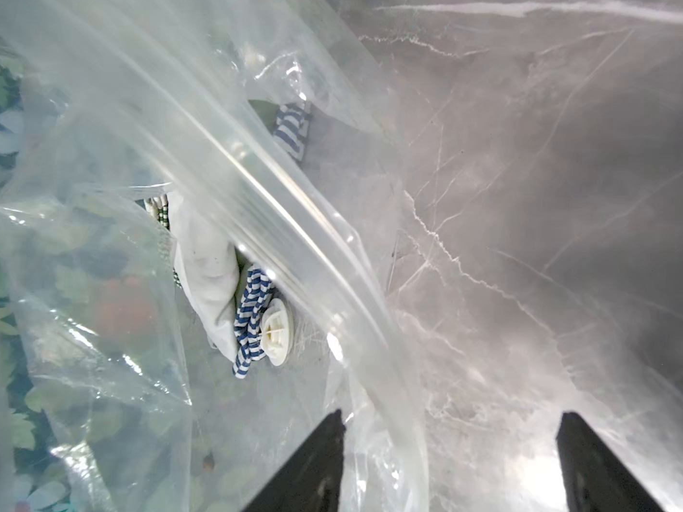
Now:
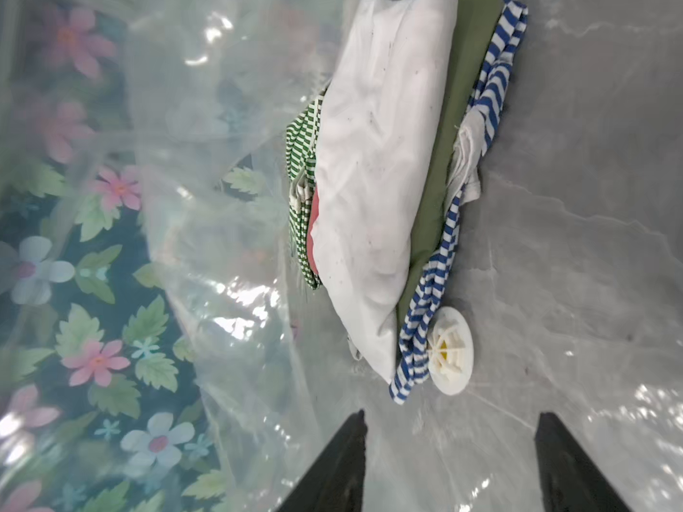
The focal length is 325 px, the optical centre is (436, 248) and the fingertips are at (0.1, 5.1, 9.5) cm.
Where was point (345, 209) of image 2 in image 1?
[182, 222]
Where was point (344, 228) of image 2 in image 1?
[181, 240]
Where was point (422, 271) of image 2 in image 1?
[248, 272]
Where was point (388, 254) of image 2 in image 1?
[211, 261]
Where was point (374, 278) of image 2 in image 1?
[204, 280]
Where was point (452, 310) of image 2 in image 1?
[278, 300]
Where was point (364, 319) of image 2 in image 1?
[203, 313]
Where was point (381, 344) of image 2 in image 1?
[222, 333]
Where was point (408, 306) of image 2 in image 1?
[240, 300]
